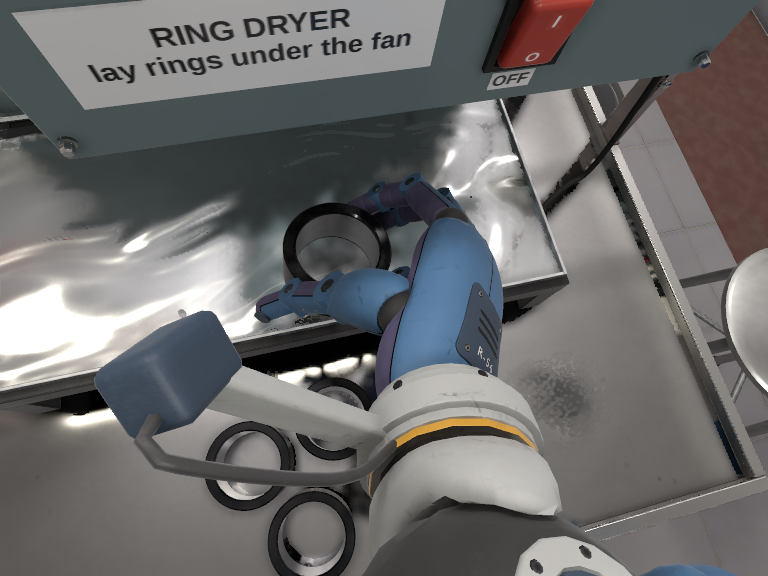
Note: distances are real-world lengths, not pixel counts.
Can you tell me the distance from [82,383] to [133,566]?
156 millimetres

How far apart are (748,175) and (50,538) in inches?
75.12

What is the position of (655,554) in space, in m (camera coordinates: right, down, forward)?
(0.648, 0.636, 1.123)

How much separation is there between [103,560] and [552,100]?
2.121 ft

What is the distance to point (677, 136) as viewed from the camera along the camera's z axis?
1.531m

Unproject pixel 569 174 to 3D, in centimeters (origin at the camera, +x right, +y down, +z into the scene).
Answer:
(21.1, -12.9, 53.6)

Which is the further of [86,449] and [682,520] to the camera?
[682,520]

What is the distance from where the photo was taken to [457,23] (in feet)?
0.565

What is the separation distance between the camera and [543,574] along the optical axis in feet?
0.313

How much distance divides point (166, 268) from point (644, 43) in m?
0.355

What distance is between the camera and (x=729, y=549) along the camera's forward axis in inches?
44.91

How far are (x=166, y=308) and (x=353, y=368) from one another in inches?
6.74

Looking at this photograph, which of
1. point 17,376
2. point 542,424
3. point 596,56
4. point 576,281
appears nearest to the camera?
point 596,56

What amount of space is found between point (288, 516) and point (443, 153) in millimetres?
352

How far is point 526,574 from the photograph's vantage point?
0.094m

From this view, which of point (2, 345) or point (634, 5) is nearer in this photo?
point (634, 5)

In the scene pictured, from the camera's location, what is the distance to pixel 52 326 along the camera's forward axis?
0.363m

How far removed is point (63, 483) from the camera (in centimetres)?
39.3

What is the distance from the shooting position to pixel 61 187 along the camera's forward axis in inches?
15.74

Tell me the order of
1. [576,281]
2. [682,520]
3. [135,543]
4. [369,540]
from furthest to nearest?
[682,520], [576,281], [135,543], [369,540]

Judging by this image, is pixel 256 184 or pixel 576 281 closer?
pixel 256 184

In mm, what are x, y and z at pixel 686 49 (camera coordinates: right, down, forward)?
(140, -111, 218)

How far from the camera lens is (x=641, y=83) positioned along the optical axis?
473 millimetres
